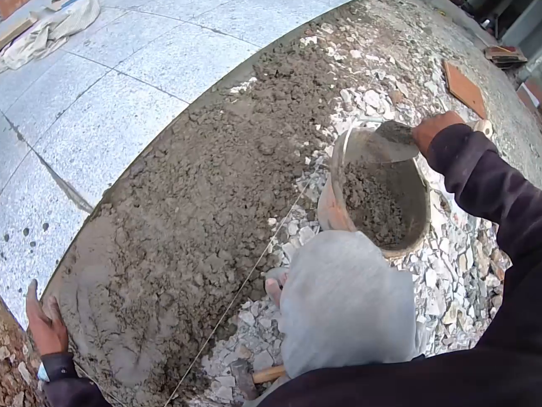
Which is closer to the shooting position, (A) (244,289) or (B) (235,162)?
(A) (244,289)

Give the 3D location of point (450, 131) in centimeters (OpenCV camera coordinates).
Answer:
(22.2, -9.7, 25.5)

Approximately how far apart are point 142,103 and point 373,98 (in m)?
0.888

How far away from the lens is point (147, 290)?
1.615 feet

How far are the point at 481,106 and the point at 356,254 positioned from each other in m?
1.911

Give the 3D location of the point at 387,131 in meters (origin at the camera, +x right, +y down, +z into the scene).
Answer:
(0.207, -0.135, 0.417)

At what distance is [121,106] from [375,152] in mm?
723

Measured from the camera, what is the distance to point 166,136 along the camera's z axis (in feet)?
2.220

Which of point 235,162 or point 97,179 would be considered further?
point 235,162

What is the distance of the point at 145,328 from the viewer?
47.1cm

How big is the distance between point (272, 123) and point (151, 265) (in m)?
0.551

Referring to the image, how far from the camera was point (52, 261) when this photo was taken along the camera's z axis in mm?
461

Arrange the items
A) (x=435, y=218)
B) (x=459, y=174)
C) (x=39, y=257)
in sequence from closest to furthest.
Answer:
(x=459, y=174)
(x=39, y=257)
(x=435, y=218)

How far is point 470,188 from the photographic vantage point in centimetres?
23.2

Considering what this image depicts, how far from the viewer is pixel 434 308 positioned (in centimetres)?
67.5

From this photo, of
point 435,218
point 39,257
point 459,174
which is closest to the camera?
point 459,174

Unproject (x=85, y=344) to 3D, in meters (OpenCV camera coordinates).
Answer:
(-0.436, 0.312, 0.414)

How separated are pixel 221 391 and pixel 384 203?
654mm

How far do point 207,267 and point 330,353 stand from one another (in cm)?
36.4

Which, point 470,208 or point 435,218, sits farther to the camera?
point 435,218

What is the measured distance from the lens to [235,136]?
74.4 cm

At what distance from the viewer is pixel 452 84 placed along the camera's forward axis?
4.262ft

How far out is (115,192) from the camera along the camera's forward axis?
1.904 feet
